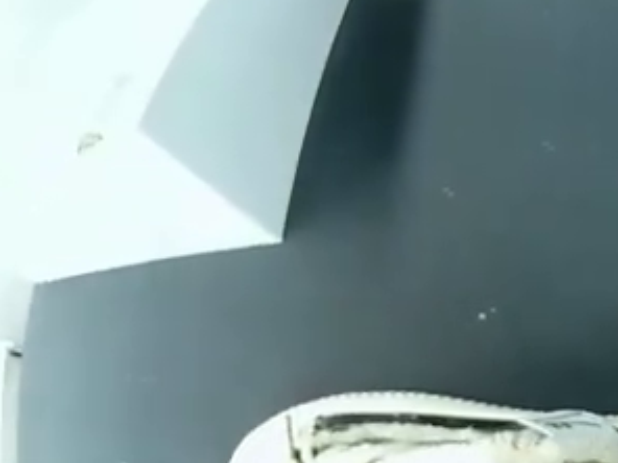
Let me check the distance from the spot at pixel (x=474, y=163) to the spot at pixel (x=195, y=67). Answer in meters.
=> The distance is about 0.176 meters.
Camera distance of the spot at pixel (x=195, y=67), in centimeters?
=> The spot at pixel (x=195, y=67) sits about 22.7 centimeters away.
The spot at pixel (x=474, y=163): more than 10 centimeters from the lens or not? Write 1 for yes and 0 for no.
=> 1
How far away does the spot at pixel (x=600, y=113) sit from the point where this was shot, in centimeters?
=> 23.8 centimeters from the camera.
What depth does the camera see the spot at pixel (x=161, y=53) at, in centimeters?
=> Close to 21.6 centimeters.
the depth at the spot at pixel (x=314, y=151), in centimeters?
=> Around 32.1 centimeters.
